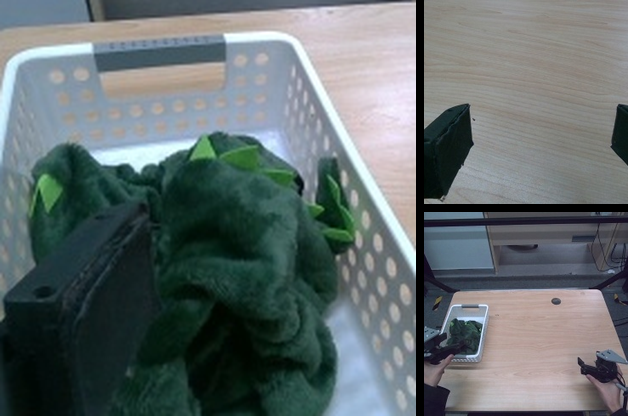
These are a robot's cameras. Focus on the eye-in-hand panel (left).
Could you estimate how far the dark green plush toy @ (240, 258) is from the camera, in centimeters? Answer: Estimated at 18.0 cm.
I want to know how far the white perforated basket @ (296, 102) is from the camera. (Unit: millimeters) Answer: 308 mm.
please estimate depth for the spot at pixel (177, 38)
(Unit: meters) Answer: Somewhere near 0.308 m.
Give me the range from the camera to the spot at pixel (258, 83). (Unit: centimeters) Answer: It's 32.6 cm away.
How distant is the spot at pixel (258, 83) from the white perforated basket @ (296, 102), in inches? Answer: 1.3 in or so.
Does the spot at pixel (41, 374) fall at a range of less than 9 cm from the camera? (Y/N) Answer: Y
